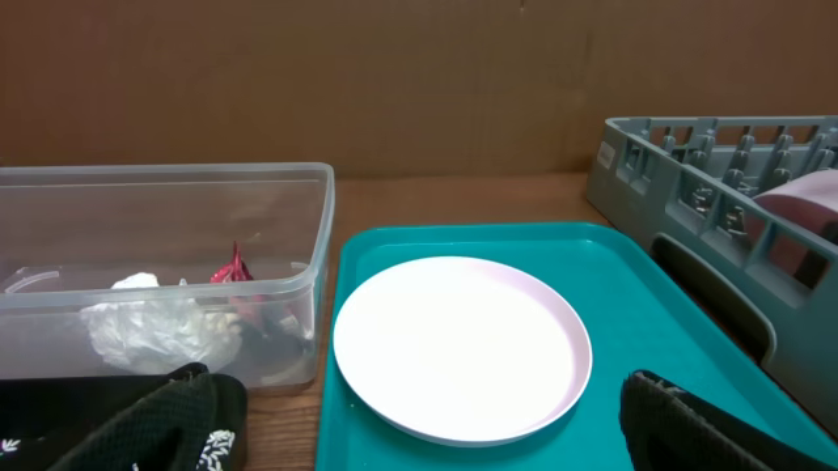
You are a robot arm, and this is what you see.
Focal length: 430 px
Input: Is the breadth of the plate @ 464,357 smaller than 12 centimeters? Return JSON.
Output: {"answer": false}
